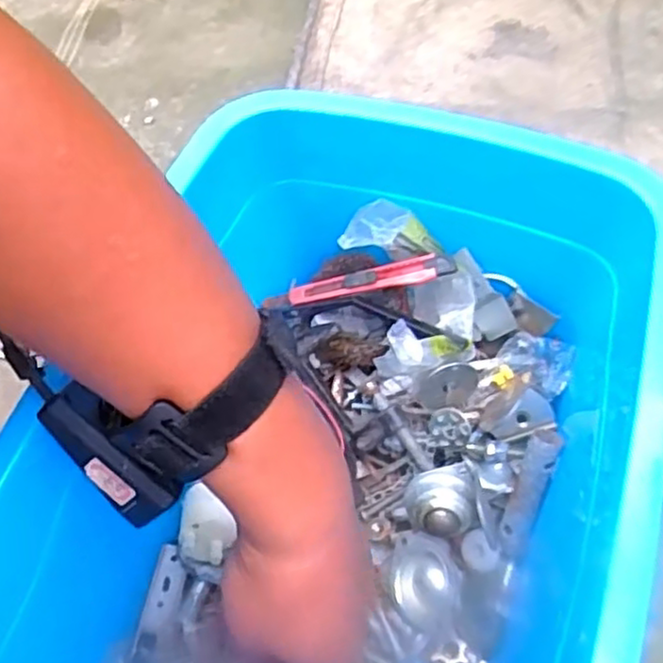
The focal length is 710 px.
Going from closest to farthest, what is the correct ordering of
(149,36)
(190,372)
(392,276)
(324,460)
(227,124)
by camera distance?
1. (190,372)
2. (324,460)
3. (227,124)
4. (392,276)
5. (149,36)

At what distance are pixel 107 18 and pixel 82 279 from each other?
0.708 m

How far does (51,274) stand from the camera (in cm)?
22.7

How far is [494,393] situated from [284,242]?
181mm

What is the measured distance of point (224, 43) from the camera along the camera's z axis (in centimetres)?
78.6

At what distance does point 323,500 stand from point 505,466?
21.0 centimetres

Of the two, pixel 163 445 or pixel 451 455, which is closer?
pixel 163 445

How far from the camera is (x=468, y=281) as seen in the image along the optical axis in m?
0.467

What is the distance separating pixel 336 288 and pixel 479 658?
25.2 cm

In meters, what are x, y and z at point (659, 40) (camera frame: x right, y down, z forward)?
(0.340, -0.302, 0.736)

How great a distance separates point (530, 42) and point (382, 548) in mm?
549

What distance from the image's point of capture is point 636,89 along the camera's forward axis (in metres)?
0.703

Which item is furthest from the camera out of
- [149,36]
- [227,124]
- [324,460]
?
[149,36]

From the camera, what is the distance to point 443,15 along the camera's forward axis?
0.778 meters

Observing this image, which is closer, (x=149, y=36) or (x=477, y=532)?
(x=477, y=532)

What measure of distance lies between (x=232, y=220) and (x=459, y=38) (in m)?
0.421

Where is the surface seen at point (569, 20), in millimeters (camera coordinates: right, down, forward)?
(253, -331, 756)

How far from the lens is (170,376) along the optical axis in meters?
0.256

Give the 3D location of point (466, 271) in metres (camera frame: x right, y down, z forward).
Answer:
(0.089, -0.040, 0.470)

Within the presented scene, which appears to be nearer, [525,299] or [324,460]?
[324,460]

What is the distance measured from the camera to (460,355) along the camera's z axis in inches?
17.57

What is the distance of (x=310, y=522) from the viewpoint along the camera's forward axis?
0.292 meters

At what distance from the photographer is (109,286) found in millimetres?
235
